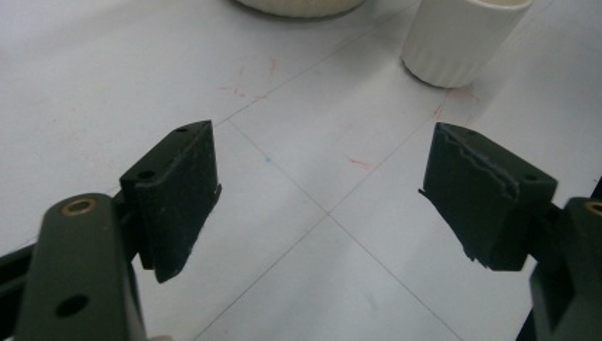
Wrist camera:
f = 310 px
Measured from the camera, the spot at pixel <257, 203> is 0.174 metres away.
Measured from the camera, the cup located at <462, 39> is 0.197 metres away.
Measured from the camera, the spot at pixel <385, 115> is 0.219 metres away.
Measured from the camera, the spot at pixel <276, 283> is 0.152 metres away.
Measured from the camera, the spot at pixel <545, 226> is 0.071 metres away.
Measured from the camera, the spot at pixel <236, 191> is 0.177 metres away.
